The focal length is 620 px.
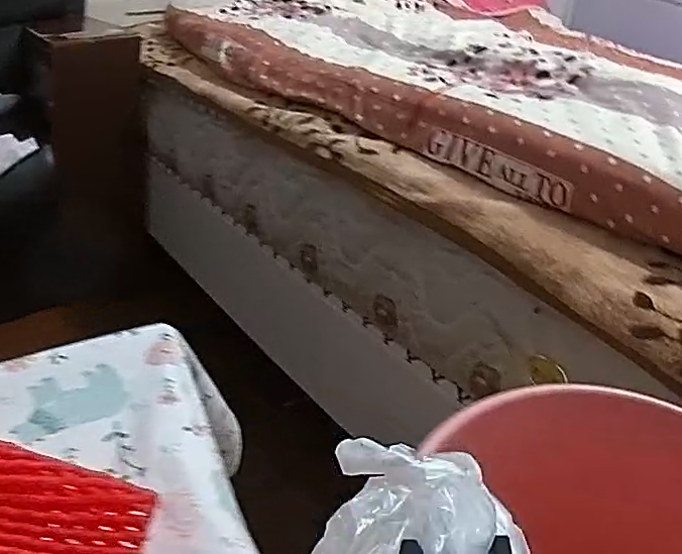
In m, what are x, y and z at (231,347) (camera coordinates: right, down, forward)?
(-0.214, 0.131, 1.198)

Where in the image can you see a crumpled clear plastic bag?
(406, 525)

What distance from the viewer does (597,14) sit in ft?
9.073

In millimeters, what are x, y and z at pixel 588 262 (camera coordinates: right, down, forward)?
(212, -17, 511)

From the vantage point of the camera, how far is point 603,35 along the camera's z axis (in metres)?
2.773

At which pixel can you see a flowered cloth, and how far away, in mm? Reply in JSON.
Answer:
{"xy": [138, 405], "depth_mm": 305}

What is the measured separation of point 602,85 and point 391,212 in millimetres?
296

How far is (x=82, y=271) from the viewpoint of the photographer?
1.220 m

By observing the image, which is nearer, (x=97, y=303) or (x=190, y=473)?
(x=190, y=473)

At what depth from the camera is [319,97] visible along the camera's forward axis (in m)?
0.818

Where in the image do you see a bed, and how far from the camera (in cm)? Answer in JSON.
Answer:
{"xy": [562, 203], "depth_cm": 56.4}

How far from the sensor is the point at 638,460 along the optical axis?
29.8 cm

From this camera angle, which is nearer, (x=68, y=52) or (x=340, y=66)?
(x=340, y=66)

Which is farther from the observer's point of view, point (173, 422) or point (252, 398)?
point (252, 398)

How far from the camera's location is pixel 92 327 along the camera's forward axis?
47.23 inches

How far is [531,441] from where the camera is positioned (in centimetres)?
29.7

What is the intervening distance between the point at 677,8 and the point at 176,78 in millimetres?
2422

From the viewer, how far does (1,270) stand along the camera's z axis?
1.087m

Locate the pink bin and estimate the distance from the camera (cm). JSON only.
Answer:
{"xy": [622, 465], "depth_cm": 30.1}

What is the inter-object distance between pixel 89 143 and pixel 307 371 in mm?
643

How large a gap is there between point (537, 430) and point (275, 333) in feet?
2.246
